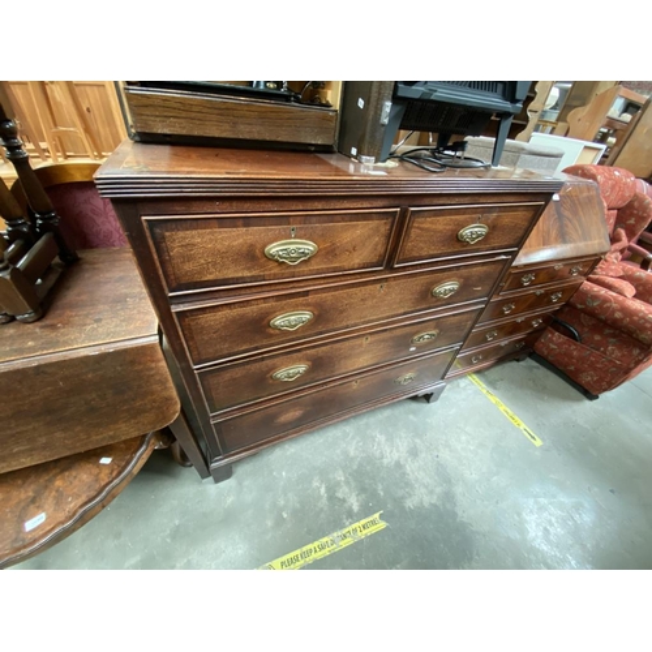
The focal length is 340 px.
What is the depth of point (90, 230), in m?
1.07
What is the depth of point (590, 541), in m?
1.22
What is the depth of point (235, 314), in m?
0.81
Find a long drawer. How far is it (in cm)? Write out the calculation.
Pixel: (327, 309)
Endpoints: (187, 338), (500, 273)
Apparent size = sqrt((500 - 187)^2 + (338 - 273)^2) = 320 px
True size ≈ 87.1 cm
Distance from the camera = focal length * true size / apparent size = 340 * 87.1 / 320 = 92.5 cm
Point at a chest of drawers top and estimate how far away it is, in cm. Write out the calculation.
Pixel: (287, 176)
Endpoints: (99, 172), (561, 184)
Apparent size = sqrt((561 - 99)^2 + (184 - 172)^2) = 462 px
True size ≈ 95.5 cm
Distance from the camera = focal length * true size / apparent size = 340 * 95.5 / 462 = 70.3 cm
